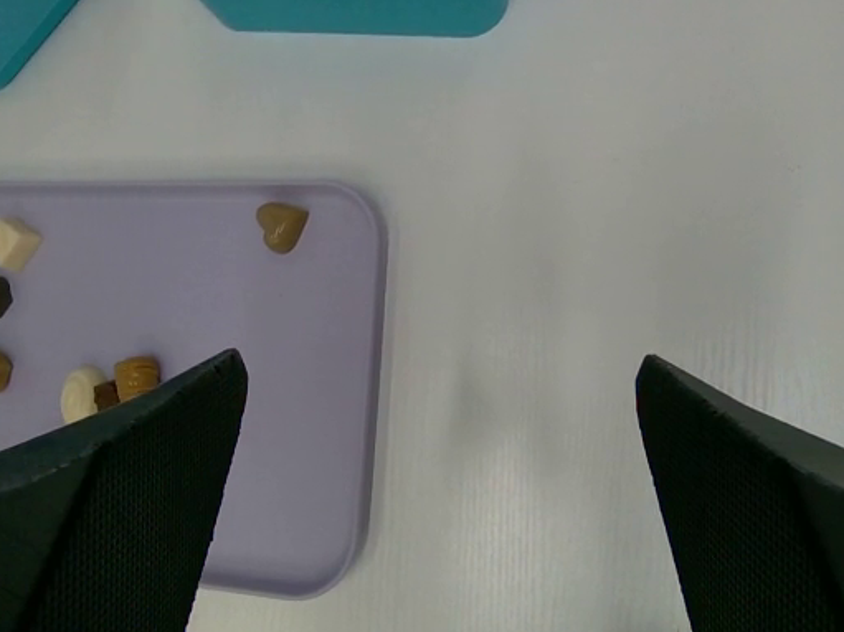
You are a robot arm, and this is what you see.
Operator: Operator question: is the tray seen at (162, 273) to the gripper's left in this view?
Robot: yes
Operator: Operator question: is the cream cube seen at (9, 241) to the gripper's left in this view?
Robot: yes
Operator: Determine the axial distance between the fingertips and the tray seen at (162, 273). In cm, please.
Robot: I'd say 17 cm.
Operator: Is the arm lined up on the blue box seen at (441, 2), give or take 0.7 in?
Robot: no
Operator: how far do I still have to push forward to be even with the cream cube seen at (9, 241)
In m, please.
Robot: Roughly 0.18 m ahead of the tips.
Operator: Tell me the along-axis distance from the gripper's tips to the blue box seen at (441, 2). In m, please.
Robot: 0.24 m from the fingertips.
